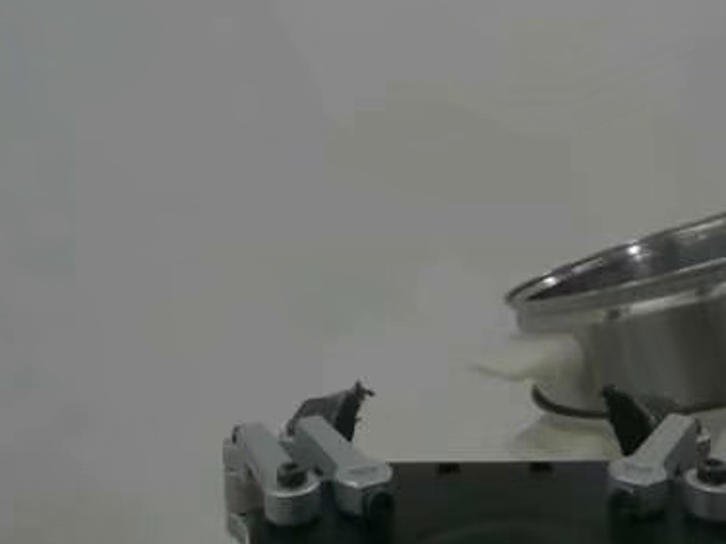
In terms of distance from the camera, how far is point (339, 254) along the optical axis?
0.72 m

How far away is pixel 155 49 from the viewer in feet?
2.28

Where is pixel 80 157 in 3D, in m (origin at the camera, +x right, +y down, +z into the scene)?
(-0.287, -0.118, 0.695)

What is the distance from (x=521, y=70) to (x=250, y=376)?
46.6cm

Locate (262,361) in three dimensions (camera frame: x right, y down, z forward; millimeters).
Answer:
(-106, 96, 719)

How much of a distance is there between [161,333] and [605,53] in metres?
0.60

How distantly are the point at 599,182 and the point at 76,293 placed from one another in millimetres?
594

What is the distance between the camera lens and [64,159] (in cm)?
69.4

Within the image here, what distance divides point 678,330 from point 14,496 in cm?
68.5

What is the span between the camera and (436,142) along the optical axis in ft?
2.37

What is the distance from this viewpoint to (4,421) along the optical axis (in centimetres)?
70.6

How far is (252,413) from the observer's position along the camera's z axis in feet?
2.37

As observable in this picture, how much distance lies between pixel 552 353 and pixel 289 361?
1.363ft

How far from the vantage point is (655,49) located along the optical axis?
0.74 metres

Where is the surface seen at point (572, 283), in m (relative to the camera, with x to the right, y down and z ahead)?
(0.175, 0.010, 0.514)

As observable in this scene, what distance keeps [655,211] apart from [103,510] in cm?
70.8

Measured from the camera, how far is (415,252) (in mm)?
726

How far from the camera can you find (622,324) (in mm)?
319
